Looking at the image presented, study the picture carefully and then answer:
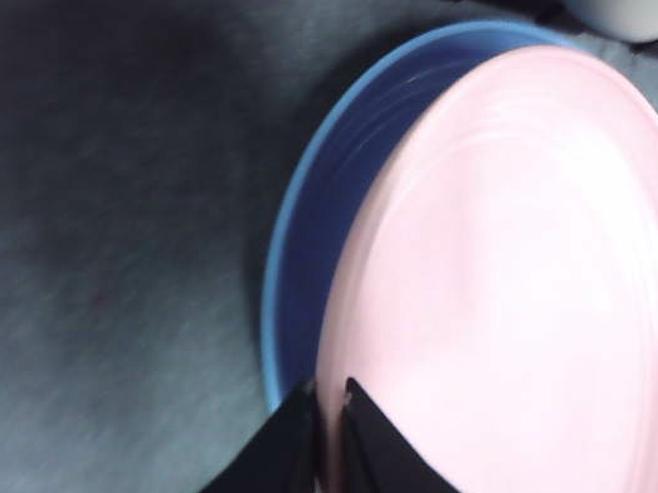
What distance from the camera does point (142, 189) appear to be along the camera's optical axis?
0.545 feet

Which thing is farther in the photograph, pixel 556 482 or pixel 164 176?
pixel 556 482

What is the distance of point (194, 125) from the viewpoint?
175 millimetres

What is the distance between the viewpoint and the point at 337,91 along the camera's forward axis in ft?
0.654

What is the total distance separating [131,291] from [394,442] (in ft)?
0.326

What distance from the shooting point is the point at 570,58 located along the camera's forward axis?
0.623 ft

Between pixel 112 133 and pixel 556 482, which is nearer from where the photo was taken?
pixel 112 133

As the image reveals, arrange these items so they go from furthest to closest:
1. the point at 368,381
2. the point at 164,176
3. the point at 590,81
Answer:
the point at 590,81 > the point at 164,176 > the point at 368,381

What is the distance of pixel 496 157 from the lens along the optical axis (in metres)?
0.190

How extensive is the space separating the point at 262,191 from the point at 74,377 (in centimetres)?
7.7

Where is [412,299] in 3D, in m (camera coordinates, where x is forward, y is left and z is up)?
(0.164, -0.024, -0.015)

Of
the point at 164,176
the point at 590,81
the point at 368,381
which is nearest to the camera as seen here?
the point at 368,381

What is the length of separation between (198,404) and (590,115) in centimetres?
17.0

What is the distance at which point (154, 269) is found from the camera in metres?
0.167

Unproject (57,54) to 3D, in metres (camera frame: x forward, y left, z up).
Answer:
(0.157, 0.074, 0.052)

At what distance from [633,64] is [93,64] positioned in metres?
0.246

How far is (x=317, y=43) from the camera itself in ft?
0.644

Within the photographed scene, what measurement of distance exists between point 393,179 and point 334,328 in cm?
3.7

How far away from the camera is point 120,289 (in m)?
0.162

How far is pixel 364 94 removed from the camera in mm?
195

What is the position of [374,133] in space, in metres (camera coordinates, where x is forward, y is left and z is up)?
(0.217, -0.017, 0.042)

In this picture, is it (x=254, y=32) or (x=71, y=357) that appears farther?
(x=254, y=32)

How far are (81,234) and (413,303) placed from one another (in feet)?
0.311
